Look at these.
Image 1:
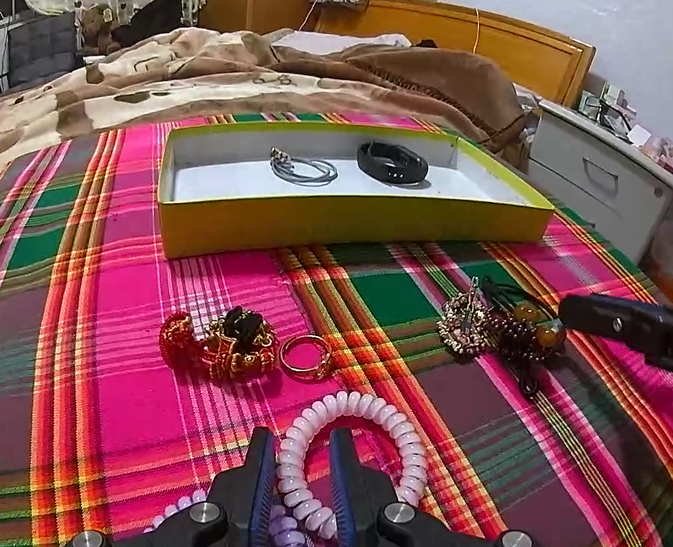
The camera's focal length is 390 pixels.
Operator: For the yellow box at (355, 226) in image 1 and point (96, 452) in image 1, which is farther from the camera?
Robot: I think the yellow box at (355, 226) in image 1.
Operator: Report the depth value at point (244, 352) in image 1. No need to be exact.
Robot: 6 inches.
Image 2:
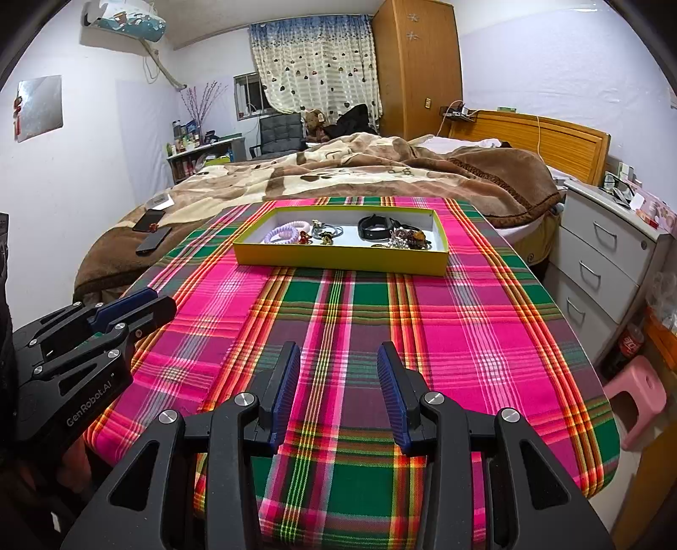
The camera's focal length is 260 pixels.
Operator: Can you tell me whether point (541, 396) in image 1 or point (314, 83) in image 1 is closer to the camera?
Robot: Point (541, 396) in image 1 is the nearer one.
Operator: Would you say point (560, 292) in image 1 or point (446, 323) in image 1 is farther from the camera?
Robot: That would be point (560, 292) in image 1.
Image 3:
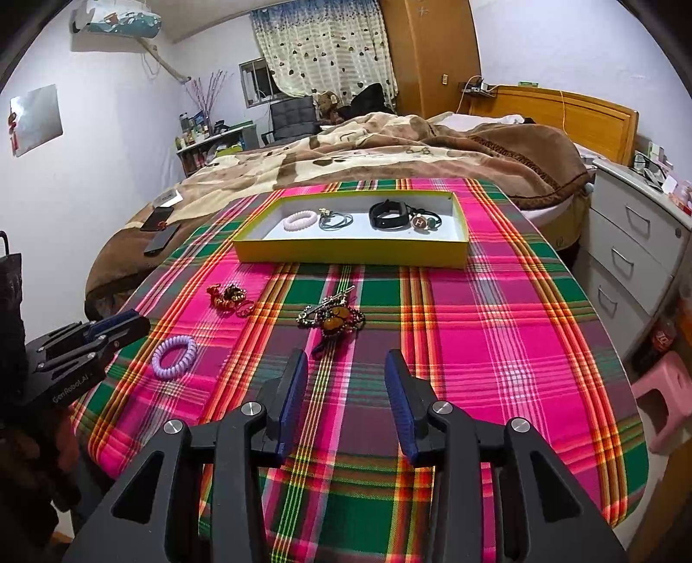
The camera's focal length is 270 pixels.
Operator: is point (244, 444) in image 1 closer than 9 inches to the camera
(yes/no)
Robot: Yes
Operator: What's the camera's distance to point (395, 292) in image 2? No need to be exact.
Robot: It's roughly 11 inches from the lens.
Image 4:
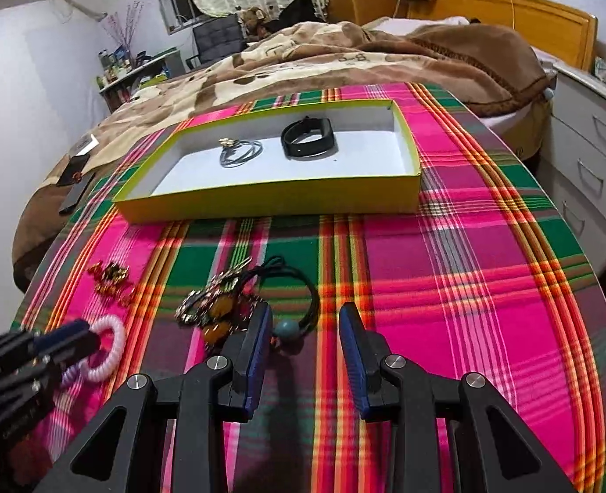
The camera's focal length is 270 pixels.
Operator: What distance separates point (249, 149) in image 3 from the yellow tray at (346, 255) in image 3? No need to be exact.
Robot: Looks like 96 inches.
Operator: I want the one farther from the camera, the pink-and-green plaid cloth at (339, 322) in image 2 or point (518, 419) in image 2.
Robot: It's the pink-and-green plaid cloth at (339, 322) in image 2.
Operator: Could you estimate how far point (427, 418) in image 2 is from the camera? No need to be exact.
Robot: It's about 3 inches away.
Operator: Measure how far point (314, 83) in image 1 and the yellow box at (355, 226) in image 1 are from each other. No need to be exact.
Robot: Around 35 inches.
